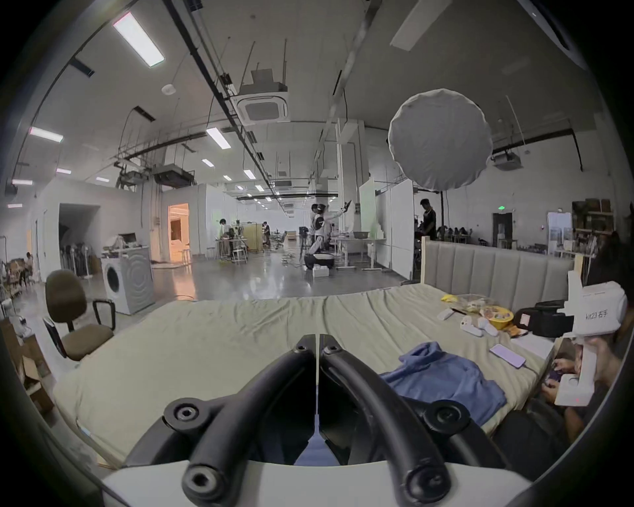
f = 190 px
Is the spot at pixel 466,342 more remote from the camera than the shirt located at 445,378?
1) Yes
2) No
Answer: 1
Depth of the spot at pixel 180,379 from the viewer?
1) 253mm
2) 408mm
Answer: 2
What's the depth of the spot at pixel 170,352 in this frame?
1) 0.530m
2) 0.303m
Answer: 1
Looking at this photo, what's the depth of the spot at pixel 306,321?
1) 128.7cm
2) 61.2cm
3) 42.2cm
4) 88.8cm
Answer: 4
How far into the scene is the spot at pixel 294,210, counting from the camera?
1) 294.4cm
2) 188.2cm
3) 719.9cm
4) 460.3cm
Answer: 3
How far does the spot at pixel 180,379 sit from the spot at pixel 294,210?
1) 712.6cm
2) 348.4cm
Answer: 1
